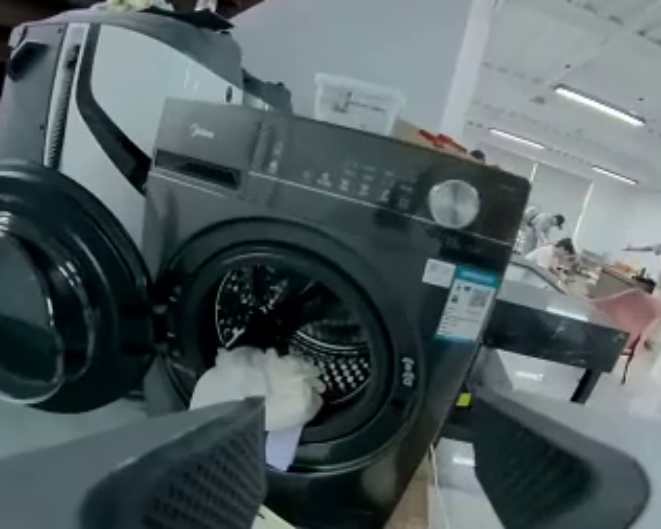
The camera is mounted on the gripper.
(1) Roughly how far is the point at 494,34 from the point at 559,34 in the actual scene?
Solution: 72.7 cm
(2) I want to know how far the point at 195,228 is from the camera.
Solution: 49.1 cm
(3) How far is the point at 270,425 from me, looking through this camera?
Solution: 56.5 cm
(4) Next: the point at 559,34 or the point at 172,222, which is closer to the camera?
Solution: the point at 172,222
